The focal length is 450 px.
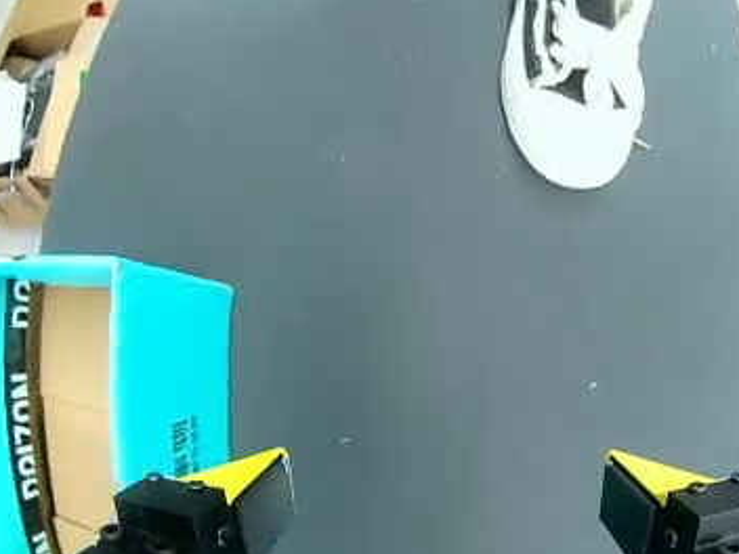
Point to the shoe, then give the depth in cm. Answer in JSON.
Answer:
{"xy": [582, 45], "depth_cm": 24.3}

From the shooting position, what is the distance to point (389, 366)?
0.306 metres

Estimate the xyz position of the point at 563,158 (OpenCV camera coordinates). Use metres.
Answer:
(0.134, -0.086, 0.285)

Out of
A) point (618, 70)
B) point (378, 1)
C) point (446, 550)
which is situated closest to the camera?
point (618, 70)

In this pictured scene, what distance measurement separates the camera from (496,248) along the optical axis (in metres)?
0.307

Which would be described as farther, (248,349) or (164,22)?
(164,22)

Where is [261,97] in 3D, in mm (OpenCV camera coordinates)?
(-92, -144, 333)

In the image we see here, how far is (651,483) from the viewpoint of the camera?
7.3cm

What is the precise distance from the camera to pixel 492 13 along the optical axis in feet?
1.062

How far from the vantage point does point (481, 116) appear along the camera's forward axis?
1.038ft

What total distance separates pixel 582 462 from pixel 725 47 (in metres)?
0.441

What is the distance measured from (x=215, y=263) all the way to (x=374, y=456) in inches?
7.26

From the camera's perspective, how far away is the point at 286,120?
329 mm

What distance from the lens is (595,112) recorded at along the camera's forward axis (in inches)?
10.22

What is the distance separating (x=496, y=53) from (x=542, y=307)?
210 mm

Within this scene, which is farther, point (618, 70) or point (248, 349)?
point (248, 349)

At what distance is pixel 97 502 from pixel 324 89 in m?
0.412

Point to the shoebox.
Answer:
(70,418)

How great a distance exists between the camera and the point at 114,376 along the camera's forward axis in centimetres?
17.6
